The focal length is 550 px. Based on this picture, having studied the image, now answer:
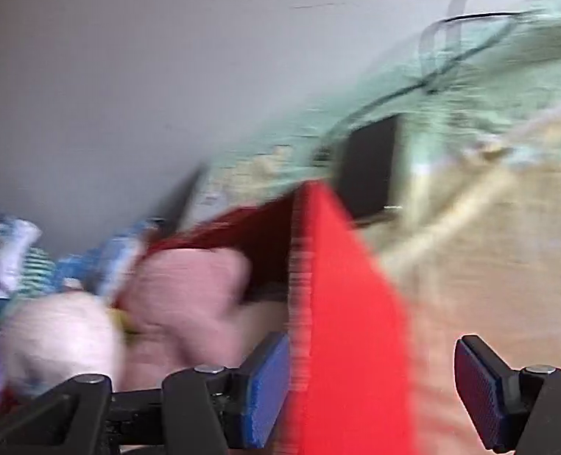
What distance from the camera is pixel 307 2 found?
658 millimetres

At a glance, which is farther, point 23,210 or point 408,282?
point 23,210

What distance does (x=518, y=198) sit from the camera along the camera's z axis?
0.391 m

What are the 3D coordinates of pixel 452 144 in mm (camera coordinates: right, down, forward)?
(160, -78, 493)

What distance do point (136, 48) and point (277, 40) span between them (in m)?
0.202

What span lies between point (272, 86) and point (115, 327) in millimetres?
514

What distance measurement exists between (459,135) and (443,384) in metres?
0.267

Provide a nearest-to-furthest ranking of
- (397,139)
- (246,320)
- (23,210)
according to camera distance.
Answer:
1. (246,320)
2. (397,139)
3. (23,210)

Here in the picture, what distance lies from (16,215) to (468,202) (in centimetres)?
84.8

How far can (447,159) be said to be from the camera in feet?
1.574

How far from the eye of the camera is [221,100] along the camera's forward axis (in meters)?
0.765

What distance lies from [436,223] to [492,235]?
0.180 feet

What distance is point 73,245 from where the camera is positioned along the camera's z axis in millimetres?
990

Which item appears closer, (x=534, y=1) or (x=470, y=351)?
(x=470, y=351)

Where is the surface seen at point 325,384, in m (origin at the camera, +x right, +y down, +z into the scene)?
(0.019, 0.070, 0.236)

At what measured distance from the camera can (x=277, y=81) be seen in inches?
28.94

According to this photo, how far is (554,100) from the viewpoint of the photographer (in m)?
0.448

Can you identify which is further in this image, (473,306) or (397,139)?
(397,139)

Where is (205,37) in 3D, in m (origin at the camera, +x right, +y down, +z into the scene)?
(-0.106, -0.253, 0.705)

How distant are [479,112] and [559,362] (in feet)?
0.979

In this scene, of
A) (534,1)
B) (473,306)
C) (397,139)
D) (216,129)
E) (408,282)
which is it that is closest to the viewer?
(473,306)

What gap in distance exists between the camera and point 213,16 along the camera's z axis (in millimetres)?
684

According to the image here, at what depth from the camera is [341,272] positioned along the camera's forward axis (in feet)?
1.011
